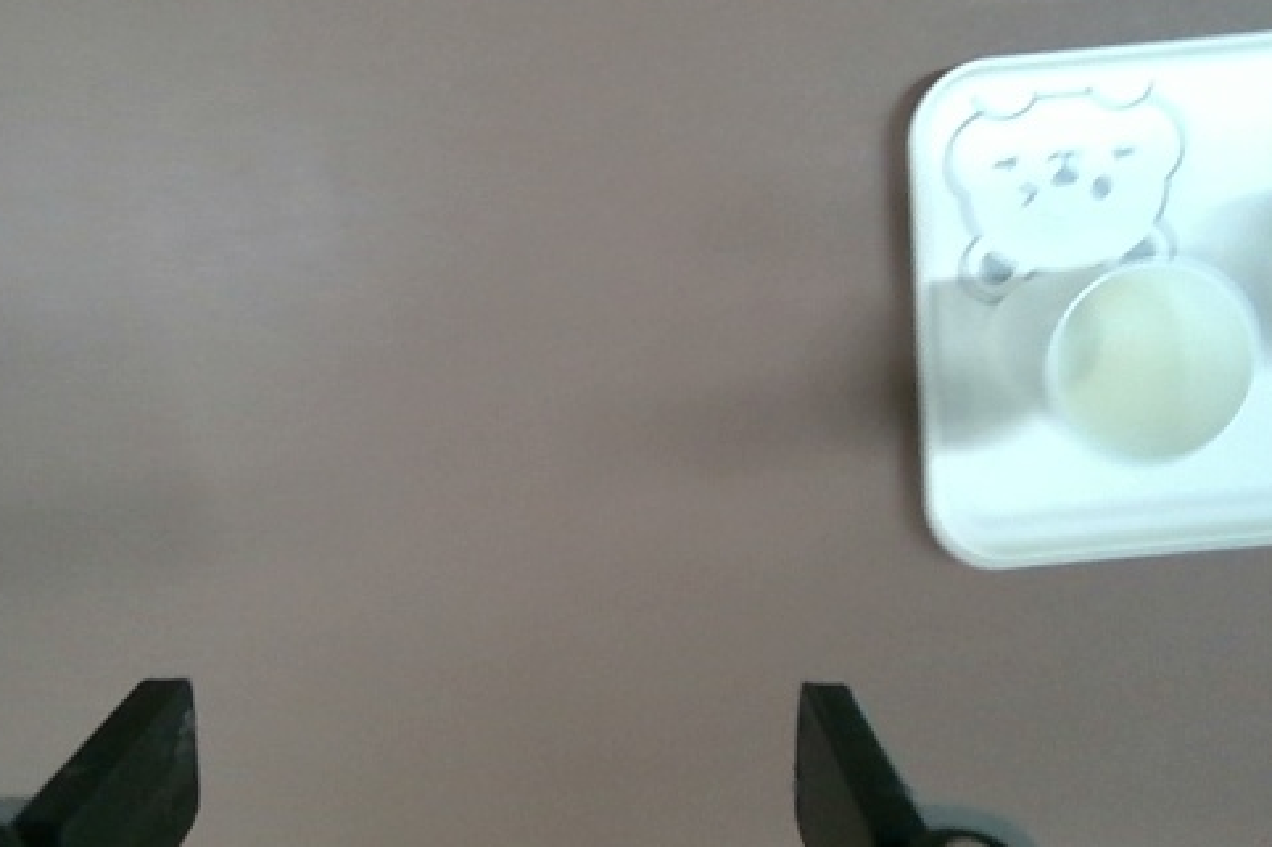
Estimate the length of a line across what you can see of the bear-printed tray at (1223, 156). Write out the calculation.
Physical size ~ 22.3 cm
Edge pixels: (1149, 46), (1174, 550)
Size in pixels = sqrt((1174 - 1149)**2 + (550 - 46)**2) = 505 px
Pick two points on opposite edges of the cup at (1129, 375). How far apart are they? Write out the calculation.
Physical size ~ 8.3 cm
Edge pixels: (1114, 269), (1142, 459)
Size in pixels = sqrt((1142 - 1114)**2 + (459 - 269)**2) = 192 px
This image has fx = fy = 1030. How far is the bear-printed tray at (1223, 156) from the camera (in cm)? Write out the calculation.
Depth = focal length * physical size / size in pixels = 1030 * 22.3 / 505 = 45.5 cm
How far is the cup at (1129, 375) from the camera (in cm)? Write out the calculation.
Depth = focal length * physical size / size in pixels = 1030 * 8.3 / 192 = 44.5 cm
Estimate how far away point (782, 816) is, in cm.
48.4
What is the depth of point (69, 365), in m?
0.464
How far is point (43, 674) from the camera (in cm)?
48.3
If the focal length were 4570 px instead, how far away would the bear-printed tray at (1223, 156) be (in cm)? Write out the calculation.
Depth = focal length * physical size / size in pixels = 4570 * 22.3 / 505 = 201.8 cm
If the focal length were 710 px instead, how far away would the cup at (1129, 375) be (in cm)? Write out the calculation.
Depth = focal length * physical size / size in pixels = 710 * 8.3 / 192 = 30.7 cm
